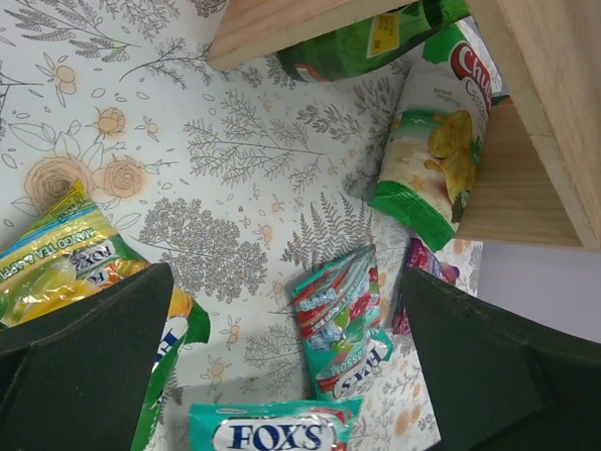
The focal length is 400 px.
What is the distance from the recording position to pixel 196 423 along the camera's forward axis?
0.967 ft

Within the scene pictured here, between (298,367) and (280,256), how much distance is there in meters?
0.126

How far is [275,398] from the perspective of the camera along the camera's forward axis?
1.312 feet

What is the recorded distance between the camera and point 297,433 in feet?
1.013

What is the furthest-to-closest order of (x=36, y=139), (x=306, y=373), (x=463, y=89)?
(x=463, y=89) → (x=306, y=373) → (x=36, y=139)

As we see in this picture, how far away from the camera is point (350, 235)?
466mm

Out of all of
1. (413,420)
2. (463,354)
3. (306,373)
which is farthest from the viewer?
(413,420)

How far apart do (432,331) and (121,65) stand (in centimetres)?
26.4

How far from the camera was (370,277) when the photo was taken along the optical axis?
447 mm

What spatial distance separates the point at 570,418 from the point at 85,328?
0.094 meters

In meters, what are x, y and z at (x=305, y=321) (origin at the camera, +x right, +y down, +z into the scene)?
(0.004, 0.097, 0.401)

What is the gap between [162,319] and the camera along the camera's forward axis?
0.140 metres

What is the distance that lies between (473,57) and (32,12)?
447mm

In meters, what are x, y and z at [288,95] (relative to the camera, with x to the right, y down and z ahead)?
(-0.011, -0.126, 0.382)

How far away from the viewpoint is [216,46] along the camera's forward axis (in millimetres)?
311

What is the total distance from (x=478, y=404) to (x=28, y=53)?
11.29 inches

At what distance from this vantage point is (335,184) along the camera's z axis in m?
0.441

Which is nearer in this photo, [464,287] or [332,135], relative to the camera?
[332,135]

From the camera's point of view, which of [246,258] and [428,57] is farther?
[428,57]

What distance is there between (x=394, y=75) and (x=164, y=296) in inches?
18.05

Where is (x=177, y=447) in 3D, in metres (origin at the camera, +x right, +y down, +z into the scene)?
(-0.102, 0.185, 0.323)

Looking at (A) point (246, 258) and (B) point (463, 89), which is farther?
(B) point (463, 89)

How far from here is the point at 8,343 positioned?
7.2 centimetres
